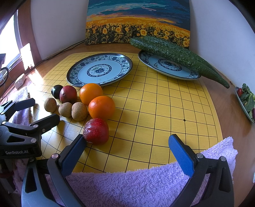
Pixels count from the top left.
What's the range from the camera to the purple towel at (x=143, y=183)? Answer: 72 millimetres
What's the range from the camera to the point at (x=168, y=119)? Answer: 130 millimetres
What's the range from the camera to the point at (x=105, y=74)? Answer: 190 millimetres
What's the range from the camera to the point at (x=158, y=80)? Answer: 187 millimetres
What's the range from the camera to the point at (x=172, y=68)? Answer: 214 millimetres
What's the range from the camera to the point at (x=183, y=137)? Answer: 113 millimetres
